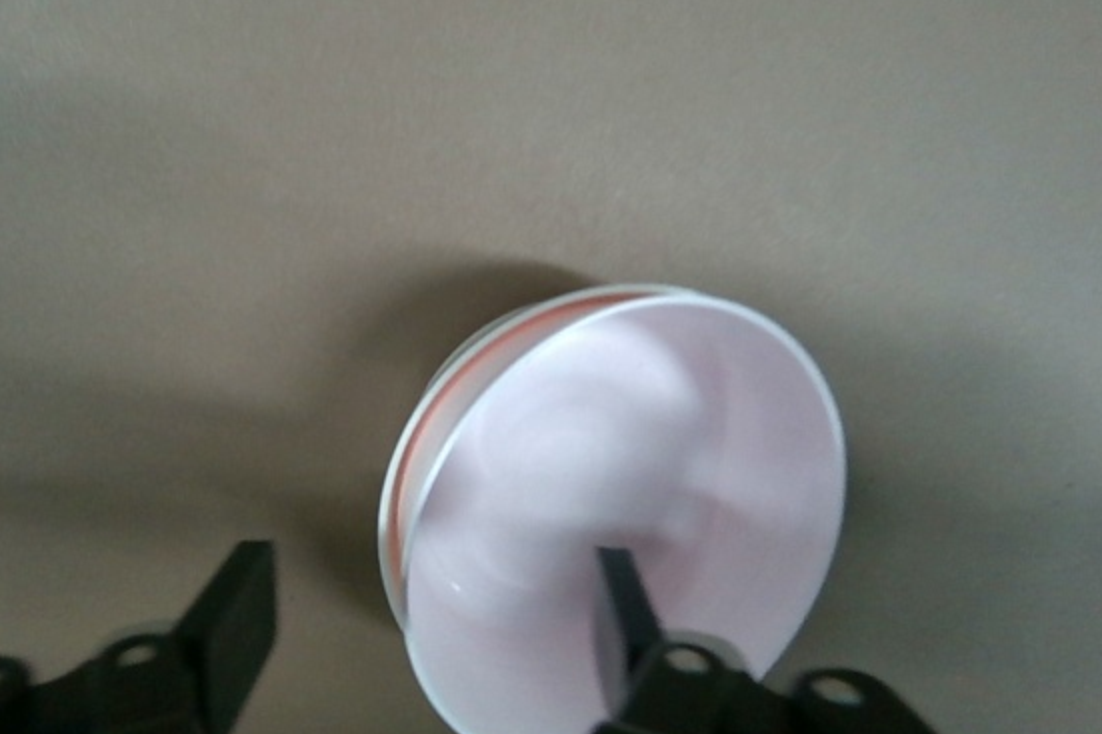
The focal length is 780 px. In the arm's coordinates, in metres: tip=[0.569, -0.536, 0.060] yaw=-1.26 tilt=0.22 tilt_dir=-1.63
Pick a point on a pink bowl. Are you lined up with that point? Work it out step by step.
Pink bowl: pixel (637, 469)
Spot straight below the gripper: (423, 573)
Offset right in the image ≈ 0.069 m
Offset up in the image ≈ 0.004 m
Image right, in the arm's axes = (cos(yaw), sin(yaw)) = (cos(-1.26), sin(-1.26)) = (0.306, -0.952)
Image up, in the arm's axes = (-sin(yaw), cos(yaw)) = (0.952, 0.306)
Move = offset right * image right + offset up * image up = 0.069 * (0.306, -0.952) + 0.004 * (0.952, 0.306) = (0.025, -0.064) m
Goal = tip + move = (0.569, -0.536) + (0.025, -0.064) = (0.594, -0.600) m
Length of the move = sqrt(0.025^2 + (-0.064)^2) = 0.069 m
Lined up (within 0.02 m)? 0.069 >= 0.02, so no
